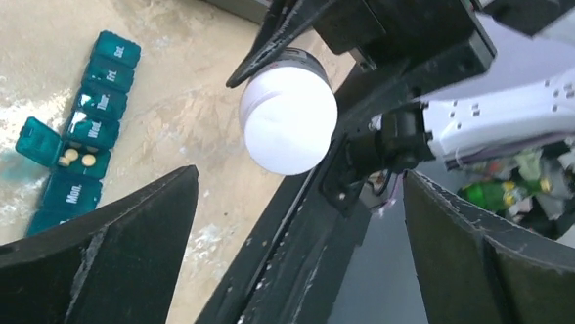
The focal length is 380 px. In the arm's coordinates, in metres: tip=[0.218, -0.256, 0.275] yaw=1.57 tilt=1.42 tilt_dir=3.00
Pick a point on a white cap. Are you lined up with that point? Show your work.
White cap: pixel (287, 108)
Going straight down, the gripper lands at: (85, 256)
Gap right in the image ≈ -0.002 m
Gap up in the image ≈ 0.031 m
Image right, in the arm's axes = (cos(yaw), sin(yaw)) = (cos(1.57), sin(1.57)) = (0.001, 1.000)
Image up, in the arm's axes = (-sin(yaw), cos(yaw)) = (-1.000, 0.001)
Move = gap right × image right + gap up × image up = -0.002 × (0.001, 1.000) + 0.031 × (-1.000, 0.001) = (-0.031, -0.002) m
New position = tip + move = (0.218, -0.256) + (-0.031, -0.002) = (0.187, -0.258) m
Distance to move = √((-0.031)² + (-0.002)²) = 0.031 m
Lined up (within 0.02 m)? 0.031 ≥ 0.02, so no
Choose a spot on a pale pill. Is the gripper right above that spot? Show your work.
Pale pill: pixel (88, 161)
Going straight down, the gripper lands at: (85, 256)
Gap right in the image ≈ -0.021 m
Gap up in the image ≈ 0.075 m
Image right, in the arm's axes = (cos(yaw), sin(yaw)) = (cos(1.57), sin(1.57)) = (0.001, 1.000)
Image up, in the arm's axes = (-sin(yaw), cos(yaw)) = (-1.000, 0.001)
Move = gap right × image right + gap up × image up = -0.021 × (0.001, 1.000) + 0.075 × (-1.000, 0.001) = (-0.075, -0.021) m
New position = tip + move = (0.218, -0.256) + (-0.075, -0.021) = (0.143, -0.277) m
Distance to move = √((-0.075)² + (-0.021)²) = 0.078 m
Lined up (within 0.02 m)? 0.078 ≥ 0.02, so no
